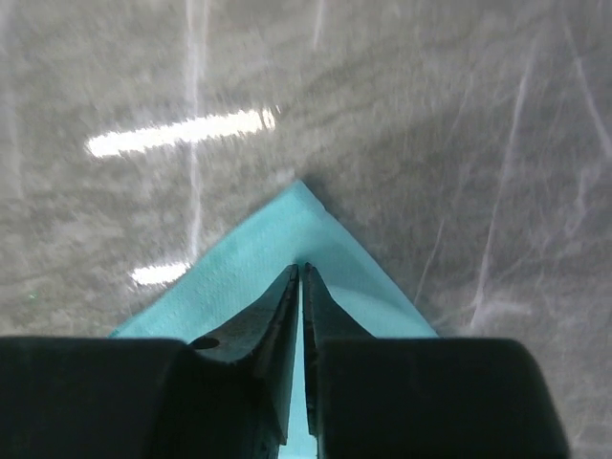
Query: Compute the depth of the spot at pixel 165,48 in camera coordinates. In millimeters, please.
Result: 129 mm
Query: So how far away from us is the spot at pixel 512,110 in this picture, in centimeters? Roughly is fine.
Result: 12 cm
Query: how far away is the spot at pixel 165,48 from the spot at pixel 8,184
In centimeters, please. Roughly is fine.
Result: 9 cm
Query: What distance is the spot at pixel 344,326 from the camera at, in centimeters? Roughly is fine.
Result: 8 cm
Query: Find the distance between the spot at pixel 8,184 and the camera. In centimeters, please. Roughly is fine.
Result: 15 cm
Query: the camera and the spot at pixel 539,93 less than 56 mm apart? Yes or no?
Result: no
